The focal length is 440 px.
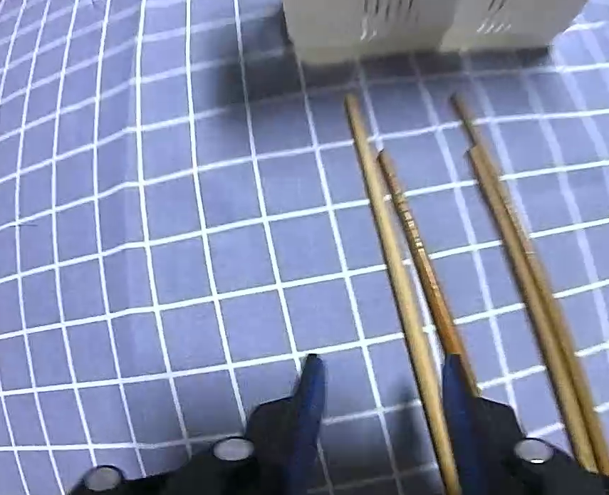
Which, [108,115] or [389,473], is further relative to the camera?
[108,115]

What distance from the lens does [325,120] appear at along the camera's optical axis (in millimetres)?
185

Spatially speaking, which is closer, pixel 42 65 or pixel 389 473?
pixel 389 473

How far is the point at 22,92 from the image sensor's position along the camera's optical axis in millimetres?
209

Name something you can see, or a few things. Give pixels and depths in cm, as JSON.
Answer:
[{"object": "blue checked tablecloth", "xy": [136, 236], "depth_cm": 18.1}]

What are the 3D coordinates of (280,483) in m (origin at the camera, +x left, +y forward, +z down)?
(0.006, 0.072, 0.043)

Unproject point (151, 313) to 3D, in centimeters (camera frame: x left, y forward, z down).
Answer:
(6.5, 17.4, 2.7)

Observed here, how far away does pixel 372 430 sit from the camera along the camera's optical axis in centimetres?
15.7

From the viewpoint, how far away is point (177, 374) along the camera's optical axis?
16.8 centimetres

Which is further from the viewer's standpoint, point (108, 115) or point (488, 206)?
point (108, 115)

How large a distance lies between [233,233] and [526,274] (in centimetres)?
12.1

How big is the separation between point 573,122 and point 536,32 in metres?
0.05

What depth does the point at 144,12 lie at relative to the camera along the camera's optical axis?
210mm

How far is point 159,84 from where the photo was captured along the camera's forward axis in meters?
0.20

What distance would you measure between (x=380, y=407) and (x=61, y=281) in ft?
0.49

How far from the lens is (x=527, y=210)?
0.17 m

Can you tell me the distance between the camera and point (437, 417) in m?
0.15

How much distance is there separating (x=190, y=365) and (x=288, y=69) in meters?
0.14
